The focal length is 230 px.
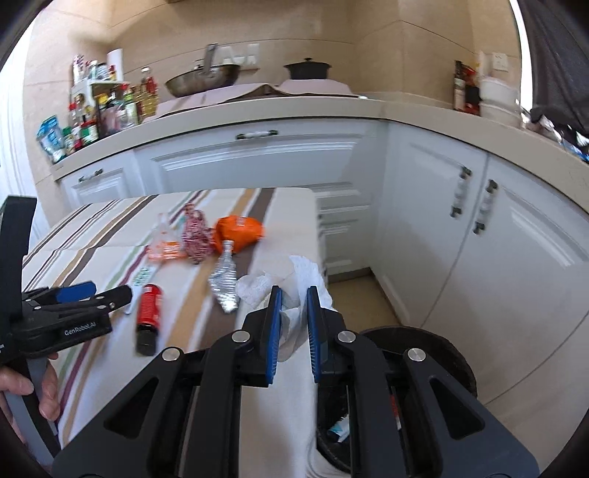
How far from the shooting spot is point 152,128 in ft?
1.652

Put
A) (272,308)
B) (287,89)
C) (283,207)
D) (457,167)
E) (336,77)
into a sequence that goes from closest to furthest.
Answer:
1. (272,308)
2. (283,207)
3. (457,167)
4. (287,89)
5. (336,77)

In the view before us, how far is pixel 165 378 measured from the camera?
51 mm

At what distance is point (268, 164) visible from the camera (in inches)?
25.79

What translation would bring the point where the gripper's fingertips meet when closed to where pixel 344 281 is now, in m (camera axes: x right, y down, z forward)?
(0.227, 0.165, 0.892)

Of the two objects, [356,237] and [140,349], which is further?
[356,237]

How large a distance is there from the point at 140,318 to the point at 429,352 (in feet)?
1.421

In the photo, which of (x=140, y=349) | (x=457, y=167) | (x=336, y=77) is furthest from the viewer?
(x=336, y=77)

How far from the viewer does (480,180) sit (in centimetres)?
33.5

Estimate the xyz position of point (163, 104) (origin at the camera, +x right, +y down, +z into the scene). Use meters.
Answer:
(-0.483, -0.488, 0.626)

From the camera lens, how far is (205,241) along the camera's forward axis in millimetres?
246

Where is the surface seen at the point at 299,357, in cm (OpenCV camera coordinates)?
(0.3, 9.0, 15.3)

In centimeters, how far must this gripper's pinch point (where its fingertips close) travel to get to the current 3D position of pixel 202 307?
11.4

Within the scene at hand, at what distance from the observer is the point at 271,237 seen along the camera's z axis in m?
0.289

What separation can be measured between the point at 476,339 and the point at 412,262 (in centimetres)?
32.8

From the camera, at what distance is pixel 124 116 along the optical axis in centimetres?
56.8

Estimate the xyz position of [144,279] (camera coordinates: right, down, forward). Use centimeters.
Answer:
(-17.0, 4.8, 21.1)

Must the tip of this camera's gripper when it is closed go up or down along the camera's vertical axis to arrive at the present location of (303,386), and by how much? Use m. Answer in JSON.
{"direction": "down", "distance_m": 0.067}

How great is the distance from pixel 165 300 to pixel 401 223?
2.265 ft

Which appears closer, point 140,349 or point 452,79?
point 140,349

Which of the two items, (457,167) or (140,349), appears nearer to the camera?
(140,349)

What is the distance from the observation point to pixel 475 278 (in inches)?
15.01

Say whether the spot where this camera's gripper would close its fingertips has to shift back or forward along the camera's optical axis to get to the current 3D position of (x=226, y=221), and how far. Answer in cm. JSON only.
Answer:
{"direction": "forward", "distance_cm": 12.2}

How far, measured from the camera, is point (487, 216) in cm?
33.3

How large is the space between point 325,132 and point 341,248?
0.459 m

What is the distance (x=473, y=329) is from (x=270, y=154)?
0.724 m

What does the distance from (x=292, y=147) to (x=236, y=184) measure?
0.204 meters
